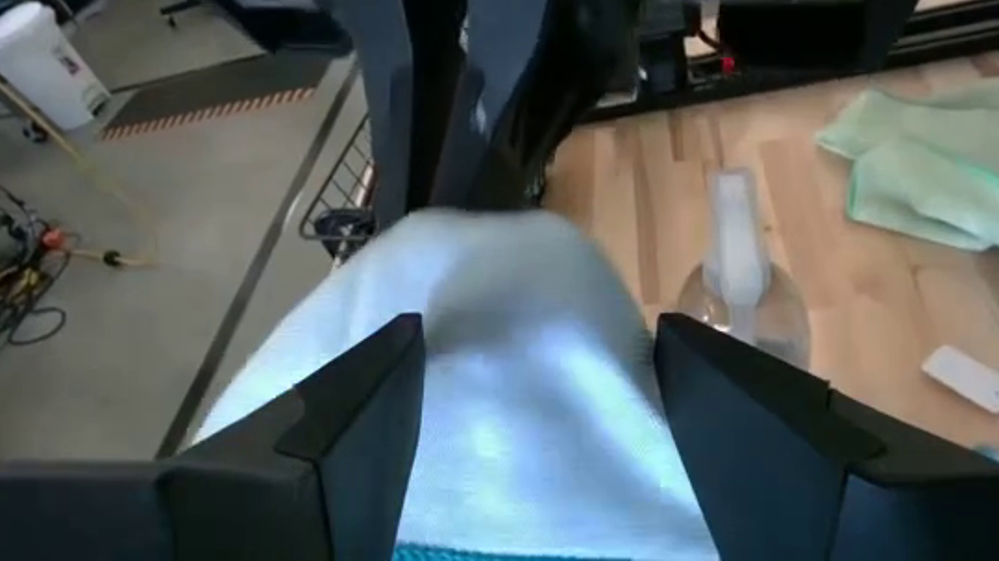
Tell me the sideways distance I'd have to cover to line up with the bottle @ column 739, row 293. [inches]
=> 3.7 in right to line up with the bottle @ column 739, row 293.
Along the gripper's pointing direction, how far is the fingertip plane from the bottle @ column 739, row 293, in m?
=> Still 0.129 m.
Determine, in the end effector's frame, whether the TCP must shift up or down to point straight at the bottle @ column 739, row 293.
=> In the end effector's frame, pointing straight at the bottle @ column 739, row 293 requires the gripper to move down.
